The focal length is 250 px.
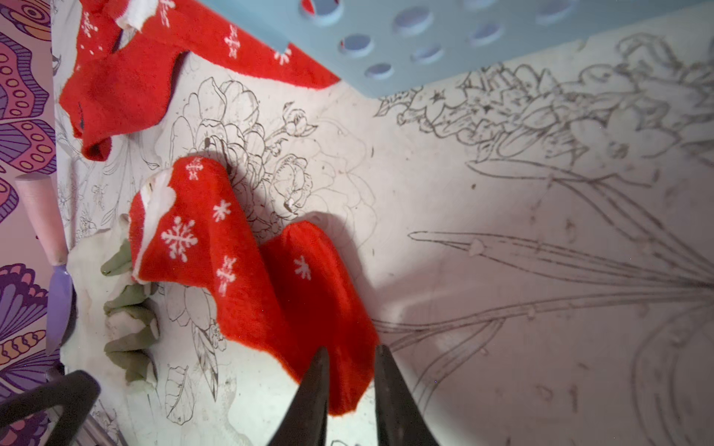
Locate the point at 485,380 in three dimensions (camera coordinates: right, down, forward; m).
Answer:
(0.048, 0.053, 0.088)

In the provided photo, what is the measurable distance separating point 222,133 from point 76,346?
343 millimetres

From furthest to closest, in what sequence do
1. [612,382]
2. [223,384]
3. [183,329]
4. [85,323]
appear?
[85,323] > [183,329] > [223,384] > [612,382]

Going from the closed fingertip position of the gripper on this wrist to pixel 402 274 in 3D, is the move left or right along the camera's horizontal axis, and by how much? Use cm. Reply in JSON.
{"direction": "right", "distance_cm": 2.1}

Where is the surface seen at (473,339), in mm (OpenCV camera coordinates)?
(44, 41, 90)

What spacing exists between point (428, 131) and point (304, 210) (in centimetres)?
6.8

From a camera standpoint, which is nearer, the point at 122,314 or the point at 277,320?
the point at 277,320

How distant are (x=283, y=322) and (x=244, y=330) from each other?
0.050 feet

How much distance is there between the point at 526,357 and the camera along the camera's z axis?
0.082 m

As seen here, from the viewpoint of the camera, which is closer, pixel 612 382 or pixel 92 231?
pixel 612 382

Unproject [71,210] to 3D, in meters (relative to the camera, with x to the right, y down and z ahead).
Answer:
(-0.355, -0.009, 0.317)

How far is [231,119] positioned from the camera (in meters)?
0.155

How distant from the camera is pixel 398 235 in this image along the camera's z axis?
4.07 inches

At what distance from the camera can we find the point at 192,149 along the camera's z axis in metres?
0.177

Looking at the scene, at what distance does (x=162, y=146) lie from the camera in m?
0.198

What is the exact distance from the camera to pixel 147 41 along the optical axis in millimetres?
190

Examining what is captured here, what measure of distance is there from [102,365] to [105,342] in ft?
0.100

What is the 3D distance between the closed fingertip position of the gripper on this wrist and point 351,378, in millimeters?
13

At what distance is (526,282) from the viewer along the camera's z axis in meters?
0.082

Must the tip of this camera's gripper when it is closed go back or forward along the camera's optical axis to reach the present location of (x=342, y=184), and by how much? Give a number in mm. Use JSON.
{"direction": "forward", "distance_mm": 21}

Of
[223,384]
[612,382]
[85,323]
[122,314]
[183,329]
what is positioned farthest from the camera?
[85,323]

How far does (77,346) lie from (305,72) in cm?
41.2

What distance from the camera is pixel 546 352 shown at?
0.080 metres

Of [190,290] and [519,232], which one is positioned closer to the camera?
[519,232]

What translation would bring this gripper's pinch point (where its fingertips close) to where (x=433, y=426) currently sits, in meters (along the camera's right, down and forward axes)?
(0.031, 0.025, 0.002)

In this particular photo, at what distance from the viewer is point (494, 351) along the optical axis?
8.7 centimetres
